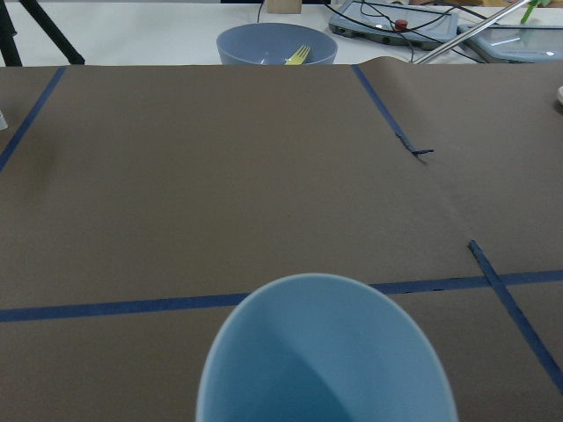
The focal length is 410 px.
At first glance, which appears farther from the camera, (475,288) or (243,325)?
(475,288)

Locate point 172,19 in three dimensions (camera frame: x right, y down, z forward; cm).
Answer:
(-26.9, -47.9, 101.0)

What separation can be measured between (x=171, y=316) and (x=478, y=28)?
3.112ft

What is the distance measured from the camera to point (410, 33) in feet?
3.017

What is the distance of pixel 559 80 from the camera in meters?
0.585

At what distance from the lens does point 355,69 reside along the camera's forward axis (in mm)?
578

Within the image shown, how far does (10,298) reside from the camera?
27.3cm

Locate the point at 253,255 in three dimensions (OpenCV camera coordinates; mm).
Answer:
(-21, 32, 312)

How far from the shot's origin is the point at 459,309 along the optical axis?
28.4 centimetres

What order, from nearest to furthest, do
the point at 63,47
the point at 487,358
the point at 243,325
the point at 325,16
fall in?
the point at 243,325 < the point at 487,358 < the point at 63,47 < the point at 325,16

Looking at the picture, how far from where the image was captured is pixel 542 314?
0.930 ft

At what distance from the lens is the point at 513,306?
28.8 cm

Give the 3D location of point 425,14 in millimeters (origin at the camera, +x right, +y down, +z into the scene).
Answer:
(361, -502, 1029)

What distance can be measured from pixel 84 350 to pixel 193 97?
0.334m

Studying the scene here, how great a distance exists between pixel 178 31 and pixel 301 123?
641 millimetres

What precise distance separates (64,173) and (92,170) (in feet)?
0.080

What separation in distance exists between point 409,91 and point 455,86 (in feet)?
0.235

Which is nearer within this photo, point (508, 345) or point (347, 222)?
point (508, 345)

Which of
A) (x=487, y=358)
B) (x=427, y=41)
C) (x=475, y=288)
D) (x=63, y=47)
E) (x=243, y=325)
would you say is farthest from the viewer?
(x=427, y=41)

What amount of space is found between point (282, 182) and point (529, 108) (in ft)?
1.172

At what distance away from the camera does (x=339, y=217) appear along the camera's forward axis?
0.347m

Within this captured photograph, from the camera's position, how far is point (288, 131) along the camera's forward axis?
1.468ft
